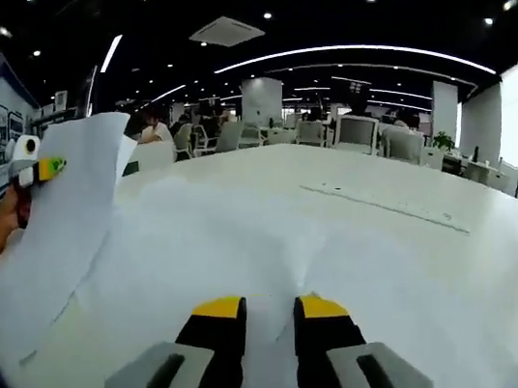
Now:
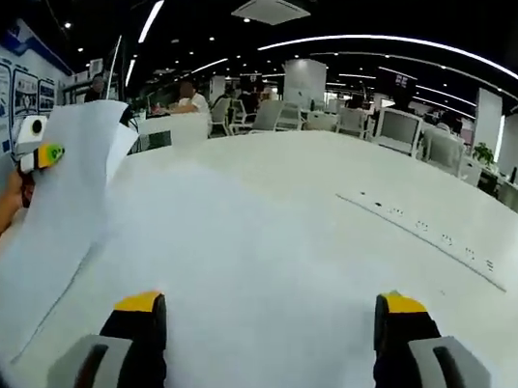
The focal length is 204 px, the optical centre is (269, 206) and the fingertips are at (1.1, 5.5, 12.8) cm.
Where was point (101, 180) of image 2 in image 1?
[109, 186]
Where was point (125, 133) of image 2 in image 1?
[128, 142]
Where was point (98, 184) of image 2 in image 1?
[104, 191]
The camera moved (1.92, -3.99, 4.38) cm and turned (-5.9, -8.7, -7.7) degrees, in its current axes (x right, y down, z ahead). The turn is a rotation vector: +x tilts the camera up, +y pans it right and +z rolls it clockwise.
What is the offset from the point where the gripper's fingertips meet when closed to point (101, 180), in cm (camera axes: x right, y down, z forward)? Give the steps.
Same point in image 1: (109, 186)
Lens distortion: too large to triangulate
Depth by eye ~ 13.8 cm
Right of the camera ~ -15.3 cm
Down from the camera ~ -2.3 cm
Offset = (right, down, depth) - fingertips = (-15.3, -2.3, 13.8) - (1.1, 5.5, 12.8) = (-16.4, -7.8, 1.0) cm
Would the fingertips close on that exact spot? no
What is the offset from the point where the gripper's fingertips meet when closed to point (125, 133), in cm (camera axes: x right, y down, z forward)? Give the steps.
Same point in image 1: (128, 142)
Lens distortion: large, but it has little effect on this depth
With the camera's turn undone = (128, 142) rotated by (5.9, 8.7, 7.7) degrees = (175, 109)
Disparity in x = 175 - 125 = 50 px
Pixels from centre = 175 - 269 = -94 px
Depth = (focal length * move right - pixels from centre * move ahead) / disparity = (204 * 1.92 - (-94) * 4.38) / 50 = (391.68 - (-411.72)) / 50 = 803.4 / 50 = 16.1 cm
Right of the camera ~ -14.9 cm
Down from the camera ~ -7.5 cm
Offset = (right, down, depth) - fingertips = (-14.9, -7.5, 16.1) - (1.1, 5.5, 12.8) = (-16.0, -13.0, 3.3) cm
Would the fingertips close on that exact spot? no
